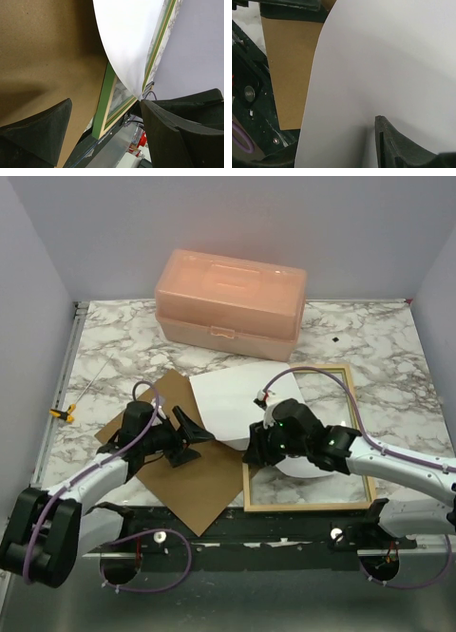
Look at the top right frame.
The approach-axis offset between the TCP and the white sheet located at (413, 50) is 6.3 centimeters.
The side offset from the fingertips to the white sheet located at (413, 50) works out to 5.1 centimeters right.
